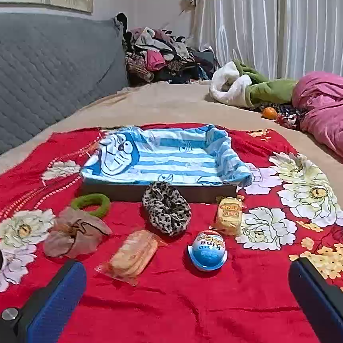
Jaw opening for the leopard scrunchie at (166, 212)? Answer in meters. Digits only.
0.068
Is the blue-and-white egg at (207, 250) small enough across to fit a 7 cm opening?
yes
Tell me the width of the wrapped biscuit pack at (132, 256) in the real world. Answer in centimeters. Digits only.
4.3
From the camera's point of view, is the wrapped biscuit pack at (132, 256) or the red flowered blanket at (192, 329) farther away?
wrapped biscuit pack
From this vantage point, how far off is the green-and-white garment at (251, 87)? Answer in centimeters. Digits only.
110.2
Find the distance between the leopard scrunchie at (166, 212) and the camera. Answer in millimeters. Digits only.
395
